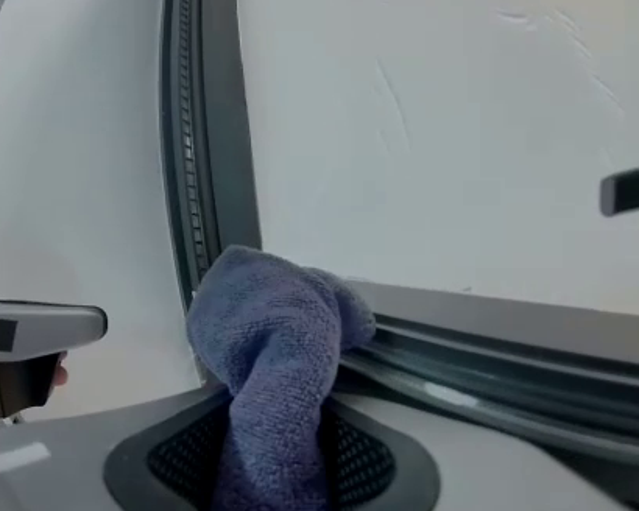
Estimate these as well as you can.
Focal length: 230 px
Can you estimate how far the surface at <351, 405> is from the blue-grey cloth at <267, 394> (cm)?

3.0 cm

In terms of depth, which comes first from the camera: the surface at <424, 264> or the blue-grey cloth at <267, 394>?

the blue-grey cloth at <267, 394>

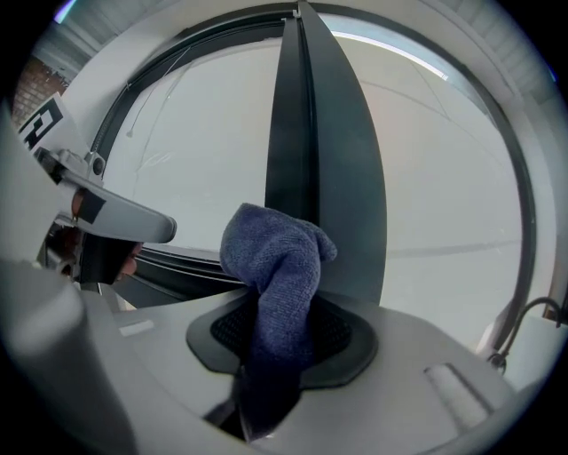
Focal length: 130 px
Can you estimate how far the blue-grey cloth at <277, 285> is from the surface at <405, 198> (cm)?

25.6 cm

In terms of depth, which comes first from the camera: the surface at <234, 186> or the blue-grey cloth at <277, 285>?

the blue-grey cloth at <277, 285>

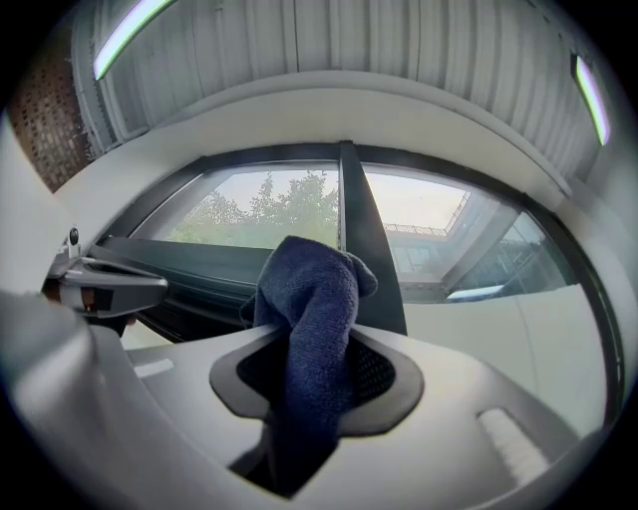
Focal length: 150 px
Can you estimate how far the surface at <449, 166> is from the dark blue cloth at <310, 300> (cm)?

101.9 cm

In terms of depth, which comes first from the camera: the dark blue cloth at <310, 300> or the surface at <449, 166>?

the dark blue cloth at <310, 300>

